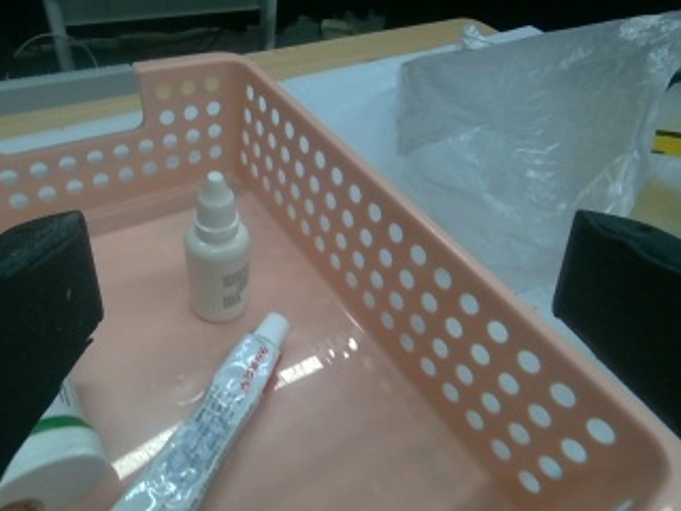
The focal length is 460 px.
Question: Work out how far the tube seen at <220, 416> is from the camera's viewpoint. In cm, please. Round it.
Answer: 19 centimetres

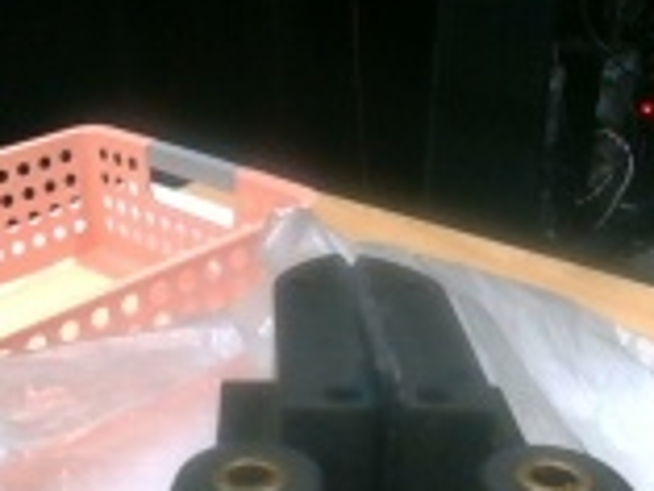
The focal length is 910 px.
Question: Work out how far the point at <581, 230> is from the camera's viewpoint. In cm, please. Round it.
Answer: 197 centimetres

